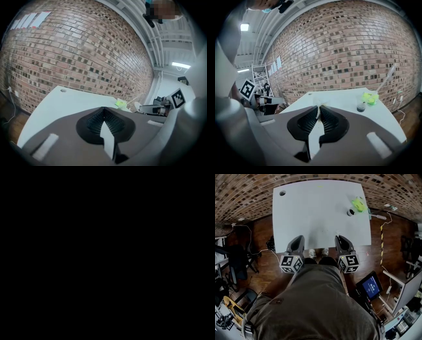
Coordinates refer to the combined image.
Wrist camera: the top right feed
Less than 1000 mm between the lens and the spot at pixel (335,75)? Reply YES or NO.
YES
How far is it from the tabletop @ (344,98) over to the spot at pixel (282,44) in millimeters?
1517 mm
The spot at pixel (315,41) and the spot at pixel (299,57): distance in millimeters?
332 mm
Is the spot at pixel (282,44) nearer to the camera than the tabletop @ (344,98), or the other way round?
the tabletop @ (344,98)
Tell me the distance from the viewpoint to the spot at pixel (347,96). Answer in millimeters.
411 mm
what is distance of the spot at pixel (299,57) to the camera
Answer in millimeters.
695 mm
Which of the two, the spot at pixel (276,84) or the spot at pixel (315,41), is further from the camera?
the spot at pixel (276,84)
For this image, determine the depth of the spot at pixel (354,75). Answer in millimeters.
486 mm
